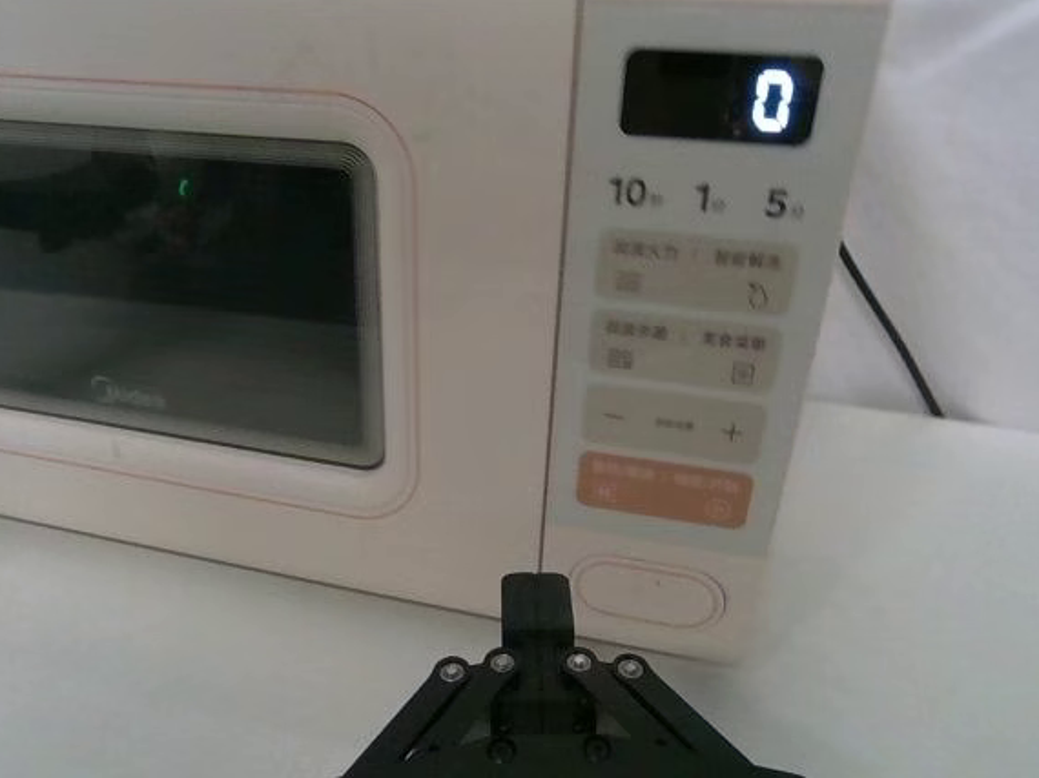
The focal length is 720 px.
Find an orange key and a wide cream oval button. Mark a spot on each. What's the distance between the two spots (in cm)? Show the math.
Orange key: at (673, 491), depth ≈ 24.9 cm
Wide cream oval button: at (649, 596), depth ≈ 26.8 cm
Offset across the image ≈ 4.4 cm
Depth offset = 26.8 − 24.9 = 1.9 cm
Total distance = √(offset across the image² + depth offset²) = √(4.4² + 1.9²) = 4.8 cm
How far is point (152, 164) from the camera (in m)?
0.251
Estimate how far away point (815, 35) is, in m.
0.187
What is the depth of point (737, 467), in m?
0.240
